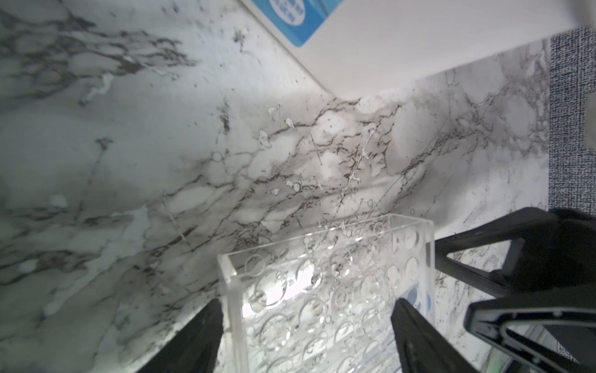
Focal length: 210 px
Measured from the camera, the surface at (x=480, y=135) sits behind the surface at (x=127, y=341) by 0.142 m.
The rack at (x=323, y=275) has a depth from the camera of 0.140 m.
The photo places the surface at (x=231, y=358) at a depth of 0.114 m.
